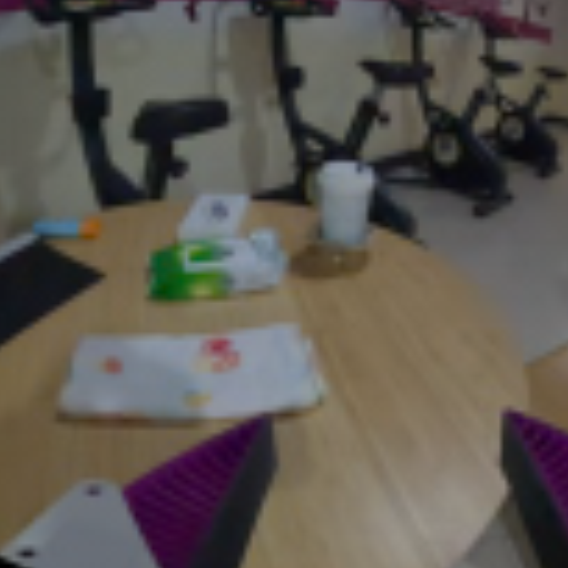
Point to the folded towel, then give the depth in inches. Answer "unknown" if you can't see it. (197,370), 22 in
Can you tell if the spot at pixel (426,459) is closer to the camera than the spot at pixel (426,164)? Yes.
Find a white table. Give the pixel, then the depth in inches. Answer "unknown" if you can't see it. unknown
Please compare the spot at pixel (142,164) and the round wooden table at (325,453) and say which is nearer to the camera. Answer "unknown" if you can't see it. Weighing the spot at pixel (142,164) against the round wooden table at (325,453) for camera distance, the nearer is the round wooden table at (325,453).
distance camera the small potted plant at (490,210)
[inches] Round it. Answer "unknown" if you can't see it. unknown
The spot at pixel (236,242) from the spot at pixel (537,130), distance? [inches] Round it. The segment joining the spot at pixel (236,242) and the spot at pixel (537,130) has a length of 164 in.
